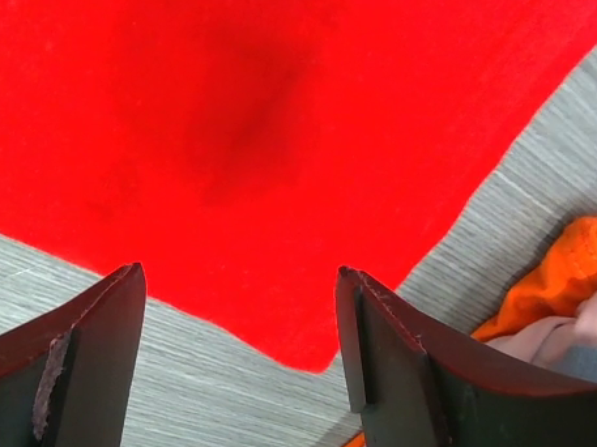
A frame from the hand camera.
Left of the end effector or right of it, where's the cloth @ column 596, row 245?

right

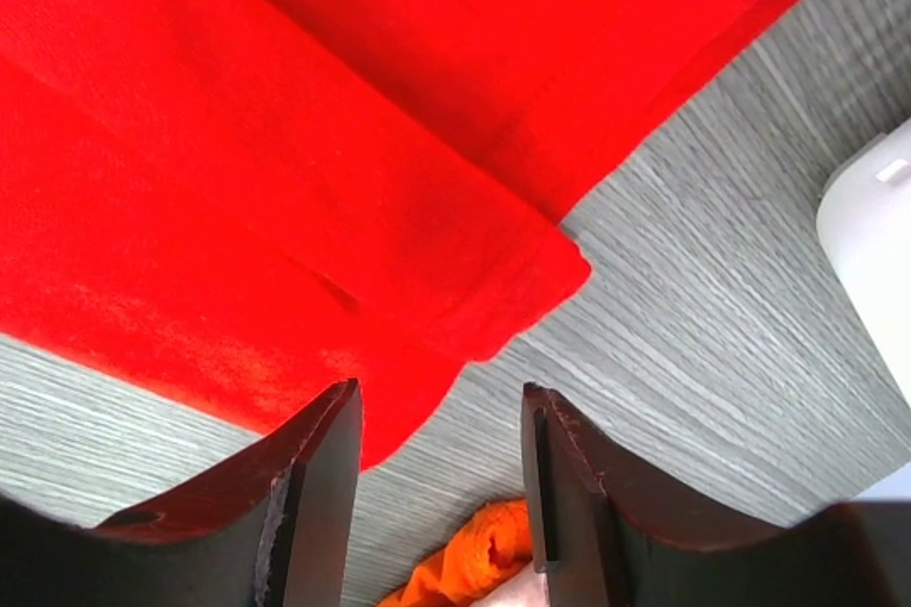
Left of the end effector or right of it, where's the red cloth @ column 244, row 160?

left

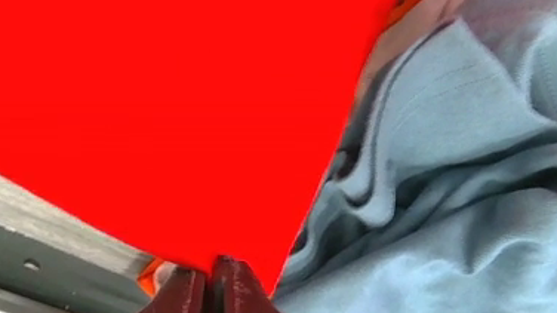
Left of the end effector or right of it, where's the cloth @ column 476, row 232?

right

